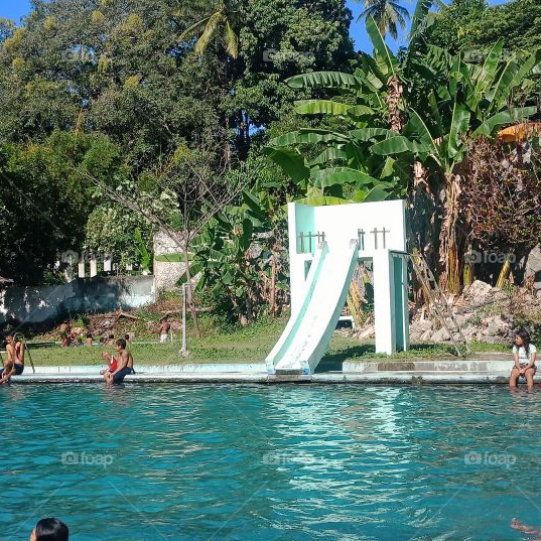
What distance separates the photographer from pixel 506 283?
26.1 meters

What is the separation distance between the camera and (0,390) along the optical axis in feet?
62.0

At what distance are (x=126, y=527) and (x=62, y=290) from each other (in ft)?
83.8

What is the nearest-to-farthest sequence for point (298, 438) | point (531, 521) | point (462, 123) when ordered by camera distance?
point (531, 521) → point (298, 438) → point (462, 123)

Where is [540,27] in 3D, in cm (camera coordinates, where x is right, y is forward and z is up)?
(998, 3561, 898)

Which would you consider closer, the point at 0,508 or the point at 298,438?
the point at 0,508

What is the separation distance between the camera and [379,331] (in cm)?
2057

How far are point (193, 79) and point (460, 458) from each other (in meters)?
34.4

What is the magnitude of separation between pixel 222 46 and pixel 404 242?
25287 mm

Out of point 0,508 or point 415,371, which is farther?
point 415,371

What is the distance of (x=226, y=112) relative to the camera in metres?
42.5

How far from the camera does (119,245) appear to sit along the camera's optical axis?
3629 cm

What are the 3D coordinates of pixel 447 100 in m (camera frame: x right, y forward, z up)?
(4.63, 25.19, 4.44)

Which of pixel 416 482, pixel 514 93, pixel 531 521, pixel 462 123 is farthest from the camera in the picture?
pixel 514 93

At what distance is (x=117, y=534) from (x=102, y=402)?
26.9 feet

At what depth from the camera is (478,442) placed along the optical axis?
12.1 meters

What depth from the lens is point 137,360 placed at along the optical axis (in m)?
21.6

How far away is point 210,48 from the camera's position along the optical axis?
44.3 metres

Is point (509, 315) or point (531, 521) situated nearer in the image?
point (531, 521)

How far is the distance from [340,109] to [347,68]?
63.0 ft

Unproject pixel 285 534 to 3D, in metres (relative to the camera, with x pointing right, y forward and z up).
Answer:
(0.13, 8.49, -2.29)

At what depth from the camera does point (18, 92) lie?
155 ft

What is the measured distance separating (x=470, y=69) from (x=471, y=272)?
5.56 metres
